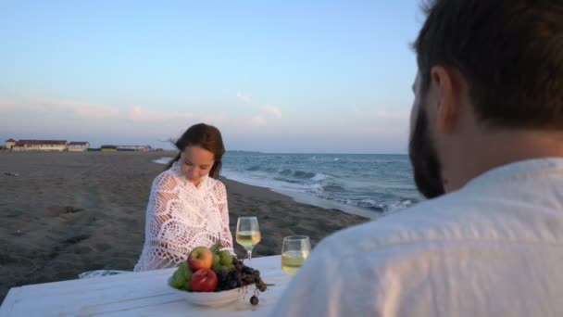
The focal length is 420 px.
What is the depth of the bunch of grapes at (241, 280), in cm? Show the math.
Edges: (217, 272), (266, 290)
True size ≈ 24.6 cm
Apparent size = √((266 - 217)² + (290 - 272)²) = 52 px
Depth = focal length · true size / apparent size = 420 · 24.6 / 52 = 198.7 cm
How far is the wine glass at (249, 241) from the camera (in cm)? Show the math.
Edges: (249, 216), (249, 261)
True size ≈ 26.7 cm
Apparent size = 261 - 216 = 45 px
Depth = focal length · true size / apparent size = 420 · 26.7 / 45 = 249.2 cm
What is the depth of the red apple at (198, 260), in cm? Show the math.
Edges: (187, 259), (213, 258)
True size ≈ 12.2 cm
Apparent size = √((213 - 187)² + (259 - 258)²) = 26 px
Depth = focal length · true size / apparent size = 420 · 12.2 / 26 = 197.1 cm
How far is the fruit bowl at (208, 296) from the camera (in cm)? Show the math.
Edges: (170, 287), (248, 288)
True size ≈ 35.8 cm
Apparent size = √((248 - 170)² + (288 - 287)²) = 78 px
Depth = focal length · true size / apparent size = 420 · 35.8 / 78 = 192.8 cm
